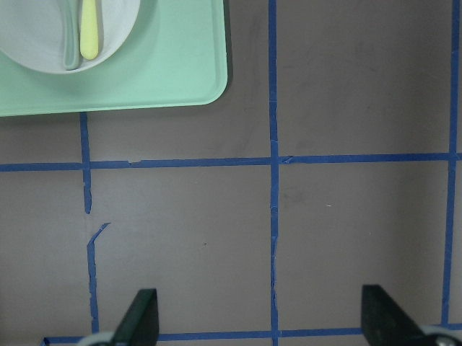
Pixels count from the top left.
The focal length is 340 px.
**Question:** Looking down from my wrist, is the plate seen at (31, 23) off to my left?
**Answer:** Yep.

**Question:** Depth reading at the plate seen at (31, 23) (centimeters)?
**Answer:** Approx. 41.5 cm.

